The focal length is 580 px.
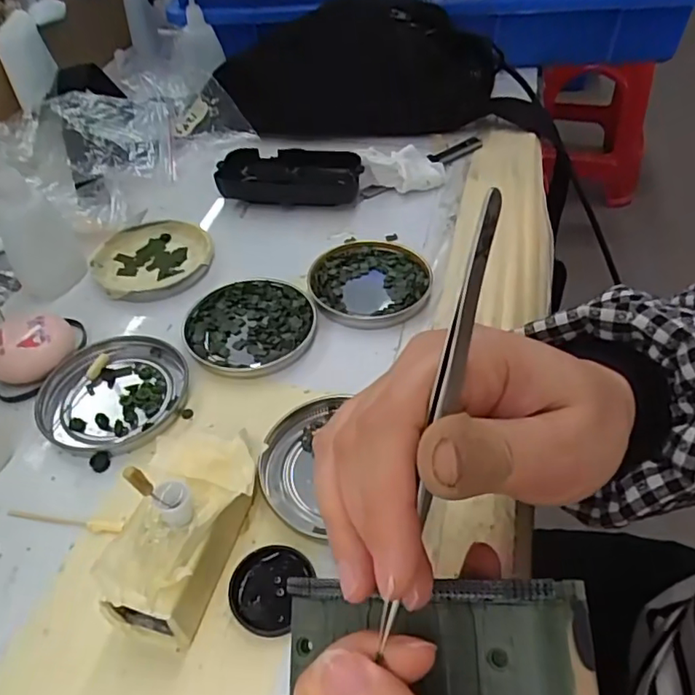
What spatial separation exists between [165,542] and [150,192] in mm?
330

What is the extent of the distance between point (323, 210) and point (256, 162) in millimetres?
72

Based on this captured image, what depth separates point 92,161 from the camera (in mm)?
481

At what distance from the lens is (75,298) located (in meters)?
0.38

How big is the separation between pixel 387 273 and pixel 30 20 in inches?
17.06

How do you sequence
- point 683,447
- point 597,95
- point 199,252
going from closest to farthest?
1. point 683,447
2. point 199,252
3. point 597,95

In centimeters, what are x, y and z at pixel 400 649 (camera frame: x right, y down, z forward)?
(1.5, 8.3, 16.0)

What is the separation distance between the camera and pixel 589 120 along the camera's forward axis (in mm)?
2176

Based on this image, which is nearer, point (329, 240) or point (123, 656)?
point (123, 656)

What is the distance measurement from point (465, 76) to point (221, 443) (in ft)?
1.38

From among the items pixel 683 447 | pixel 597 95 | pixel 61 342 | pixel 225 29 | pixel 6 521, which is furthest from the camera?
pixel 597 95

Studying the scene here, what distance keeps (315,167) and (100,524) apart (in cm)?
31.2

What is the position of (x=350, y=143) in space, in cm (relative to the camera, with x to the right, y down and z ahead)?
(0.2, -18.7, 53.0)

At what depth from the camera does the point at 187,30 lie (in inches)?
22.41

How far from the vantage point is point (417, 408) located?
0.16 metres

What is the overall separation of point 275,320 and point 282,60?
313mm

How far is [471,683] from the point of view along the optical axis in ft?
0.56

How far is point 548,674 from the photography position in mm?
166

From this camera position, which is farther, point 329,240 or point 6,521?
point 329,240

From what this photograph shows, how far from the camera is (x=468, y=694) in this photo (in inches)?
6.67

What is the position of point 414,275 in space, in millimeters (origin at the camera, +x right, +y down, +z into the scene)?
(44, -47, 379)

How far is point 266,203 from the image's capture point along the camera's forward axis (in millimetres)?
454
